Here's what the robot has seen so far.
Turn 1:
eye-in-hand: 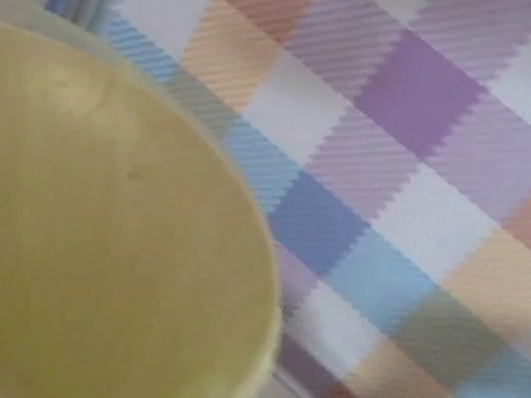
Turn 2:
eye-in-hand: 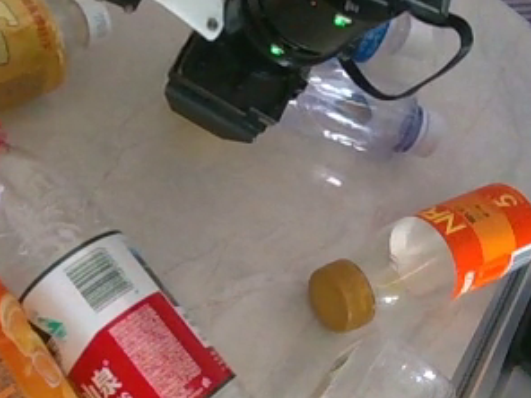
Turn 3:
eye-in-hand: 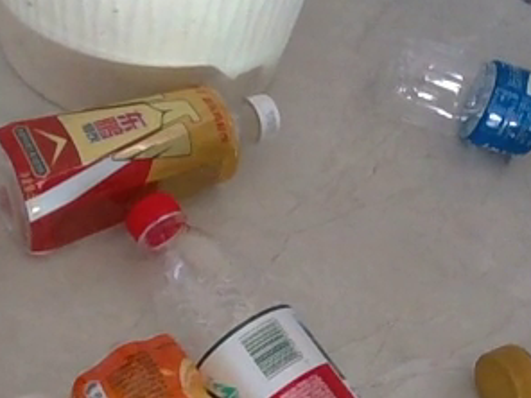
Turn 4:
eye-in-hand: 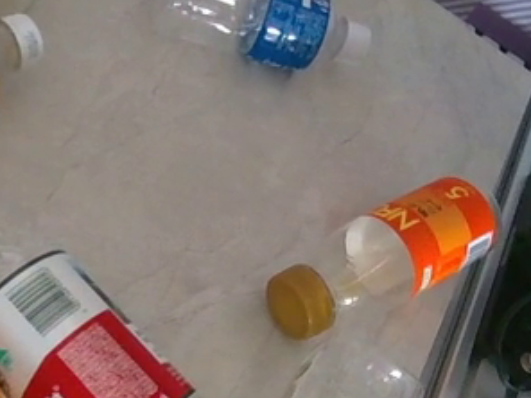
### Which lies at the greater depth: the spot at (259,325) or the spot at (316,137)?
The farther one is the spot at (316,137).

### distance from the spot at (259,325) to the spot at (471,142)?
Best guess: 0.273 metres.

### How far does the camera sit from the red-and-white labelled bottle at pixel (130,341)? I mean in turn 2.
It's 0.307 metres away.

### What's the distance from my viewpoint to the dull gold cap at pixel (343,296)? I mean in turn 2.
It's roughly 0.394 metres from the lens.

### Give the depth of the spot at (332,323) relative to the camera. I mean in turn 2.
Looks like 0.407 metres.

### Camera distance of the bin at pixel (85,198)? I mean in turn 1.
I'd say 0.442 metres.

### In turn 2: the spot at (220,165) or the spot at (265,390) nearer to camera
The nearer one is the spot at (265,390).

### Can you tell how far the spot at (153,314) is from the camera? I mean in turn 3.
The depth is 0.404 metres.

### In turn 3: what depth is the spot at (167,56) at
The depth is 0.435 metres.

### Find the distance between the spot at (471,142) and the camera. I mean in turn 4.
About 0.583 metres.

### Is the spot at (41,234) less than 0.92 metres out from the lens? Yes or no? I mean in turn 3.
Yes.

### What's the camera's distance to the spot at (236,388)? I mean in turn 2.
It's roughly 0.322 metres from the lens.

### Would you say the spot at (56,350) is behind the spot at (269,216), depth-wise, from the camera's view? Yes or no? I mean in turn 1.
No.

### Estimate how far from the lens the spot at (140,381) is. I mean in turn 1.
It's 0.429 metres away.

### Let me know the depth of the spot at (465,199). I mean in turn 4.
It's roughly 0.441 metres from the lens.

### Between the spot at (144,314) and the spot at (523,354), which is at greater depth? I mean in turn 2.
The spot at (523,354) is more distant.

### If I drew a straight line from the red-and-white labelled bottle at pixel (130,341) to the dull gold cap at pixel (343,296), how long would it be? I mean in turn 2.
I'd say 0.135 metres.

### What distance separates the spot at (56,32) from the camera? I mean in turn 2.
Estimated at 0.382 metres.

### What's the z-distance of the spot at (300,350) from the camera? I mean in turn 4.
It's roughly 0.409 metres from the lens.

